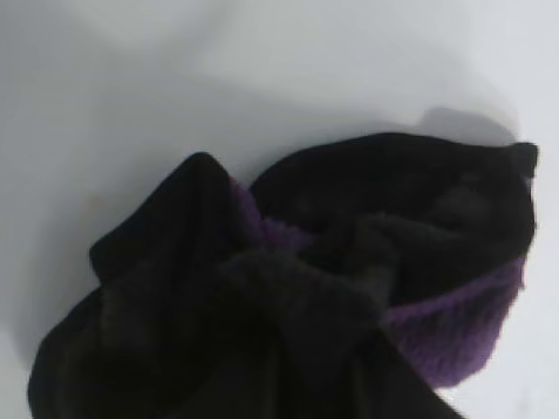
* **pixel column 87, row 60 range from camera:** 13.7 cm
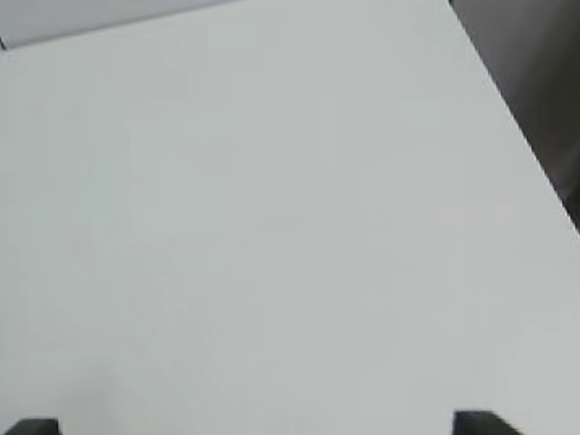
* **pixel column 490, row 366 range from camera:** 43.9 cm
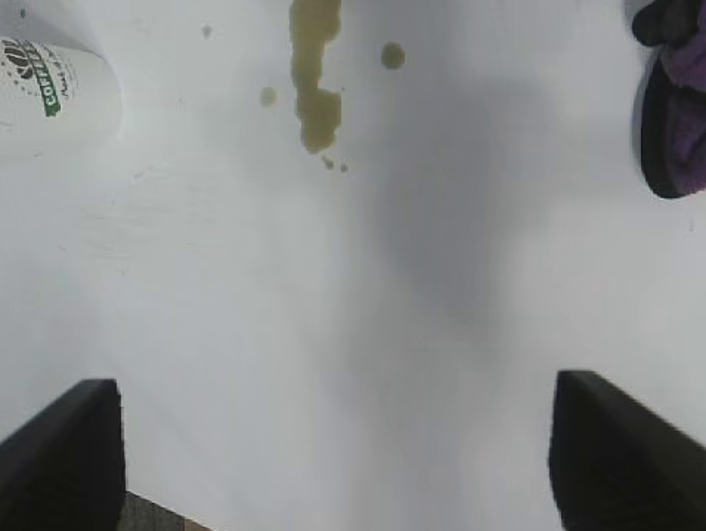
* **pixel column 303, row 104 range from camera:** 37.2 cm
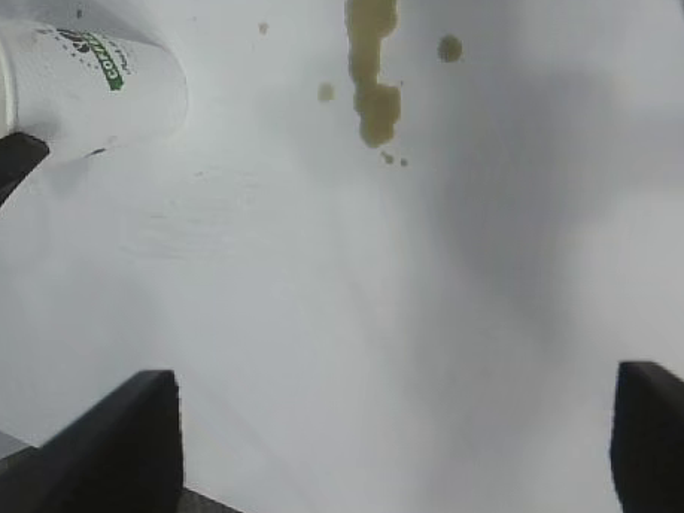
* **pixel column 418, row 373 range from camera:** 38.0 cm
